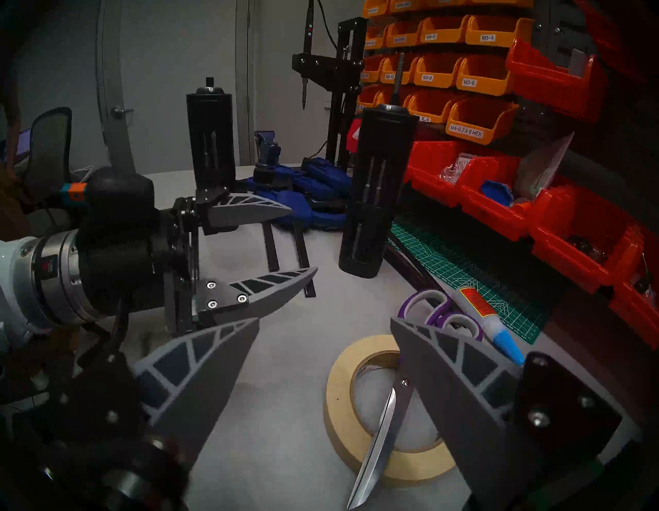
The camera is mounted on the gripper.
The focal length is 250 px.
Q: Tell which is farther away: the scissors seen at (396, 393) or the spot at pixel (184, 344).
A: The scissors seen at (396, 393)
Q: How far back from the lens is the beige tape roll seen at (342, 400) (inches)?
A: About 6.7 inches
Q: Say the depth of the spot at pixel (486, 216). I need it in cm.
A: About 29.6 centimetres
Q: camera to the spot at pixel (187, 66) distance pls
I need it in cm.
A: About 153.7 centimetres
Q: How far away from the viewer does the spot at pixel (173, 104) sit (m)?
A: About 1.630 metres
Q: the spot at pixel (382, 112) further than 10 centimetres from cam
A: Yes
